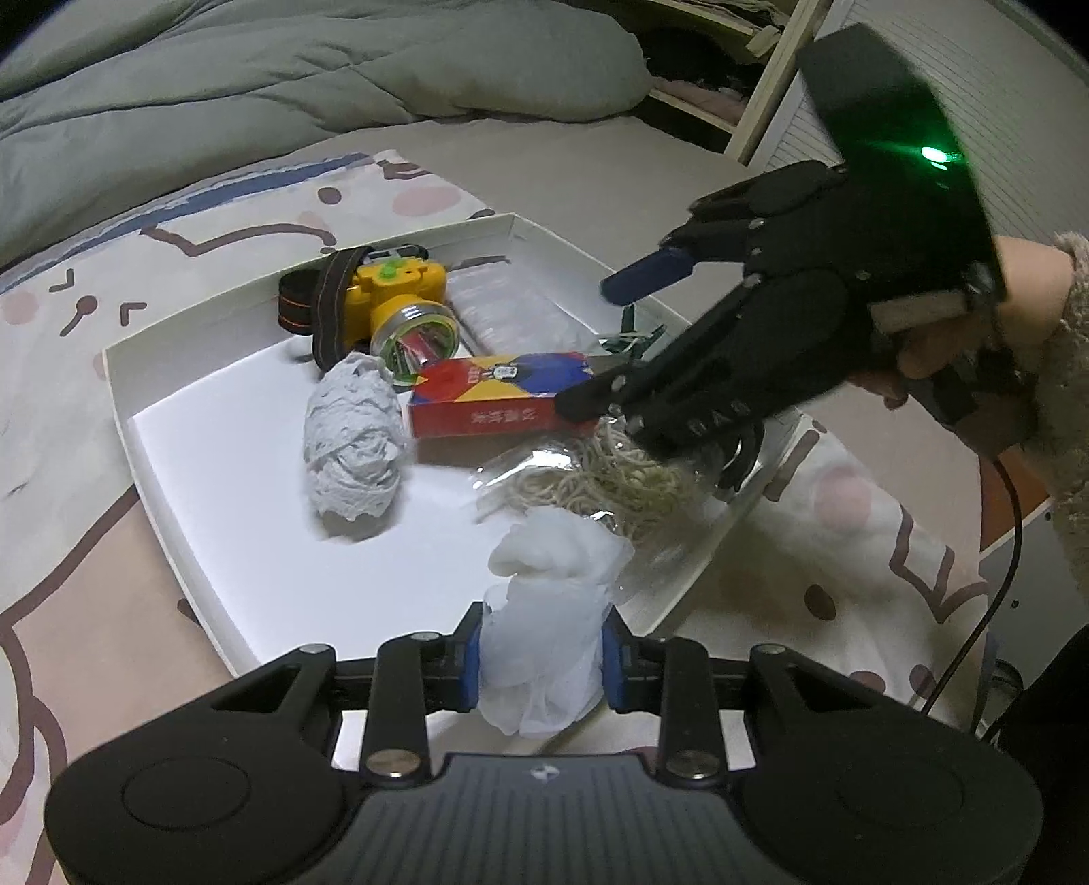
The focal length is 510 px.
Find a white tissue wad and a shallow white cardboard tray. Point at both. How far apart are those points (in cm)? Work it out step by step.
White tissue wad: pixel (542, 622), depth ~ 12.9 cm
Shallow white cardboard tray: pixel (209, 391), depth ~ 24.1 cm
Gap in the image plane ~ 21.1 cm
Depth gap = 24.1 - 12.9 = 11.2 cm
Distance = sqrt(gap in the image plane**2 + depth gap**2) = sqrt(21.1**2 + 11.2**2) = 23.9 cm
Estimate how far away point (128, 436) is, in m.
0.190
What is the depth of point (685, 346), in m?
0.157
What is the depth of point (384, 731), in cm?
6.9
